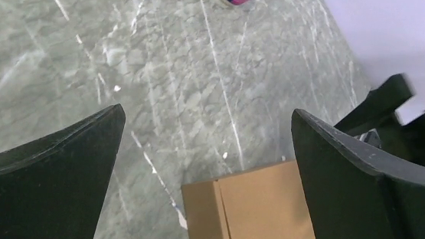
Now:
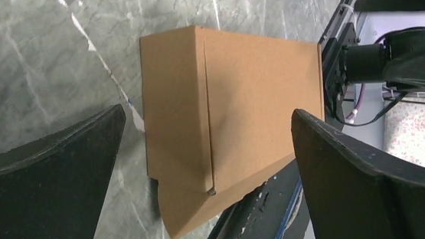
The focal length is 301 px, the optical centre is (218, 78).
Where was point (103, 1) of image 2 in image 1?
[161, 142]
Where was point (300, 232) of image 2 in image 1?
out of view
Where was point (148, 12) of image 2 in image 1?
[188, 146]
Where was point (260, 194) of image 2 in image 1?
out of view
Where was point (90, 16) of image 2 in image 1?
[154, 152]
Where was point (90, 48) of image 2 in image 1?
[153, 172]
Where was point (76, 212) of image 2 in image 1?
on the gripper
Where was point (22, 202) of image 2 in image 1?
on the gripper
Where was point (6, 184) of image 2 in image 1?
on the gripper
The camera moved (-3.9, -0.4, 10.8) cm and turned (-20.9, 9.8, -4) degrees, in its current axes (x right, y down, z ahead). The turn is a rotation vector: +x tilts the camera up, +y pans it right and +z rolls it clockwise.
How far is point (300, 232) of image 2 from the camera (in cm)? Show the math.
Match in image 1: out of view, so can't triangulate
Depth: about 34.9 cm
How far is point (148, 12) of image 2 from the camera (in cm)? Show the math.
Match in image 1: (188, 146)
Lens distortion: small
Corrected for the turn = (188, 146) rotated by (20.9, -9.8, 4) degrees = (134, 31)
Disparity in y = 31 - 12 = 19 px
Pixels from centre = 31 - 78 = -47 px
Depth = (focal length * move down - pixels from centre * move ahead) / disparity = (301 * (-0.4) - (-47) * 10.8) / 19 = (-120.4 - (-507.6)) / 19 = 387.2 / 19 = 20.4 cm
